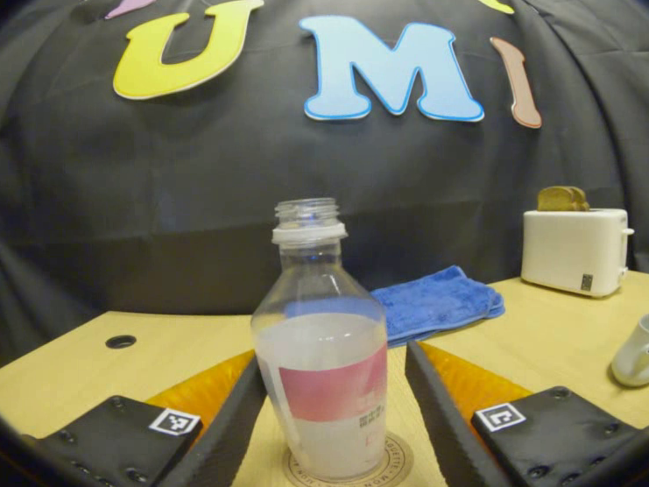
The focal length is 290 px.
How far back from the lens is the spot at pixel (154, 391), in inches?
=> 10 in.
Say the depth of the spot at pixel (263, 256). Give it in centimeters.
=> 48 cm.
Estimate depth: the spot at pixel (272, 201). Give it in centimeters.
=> 46 cm.
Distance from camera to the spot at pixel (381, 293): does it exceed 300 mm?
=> Yes.
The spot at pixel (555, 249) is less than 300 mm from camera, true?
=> No.
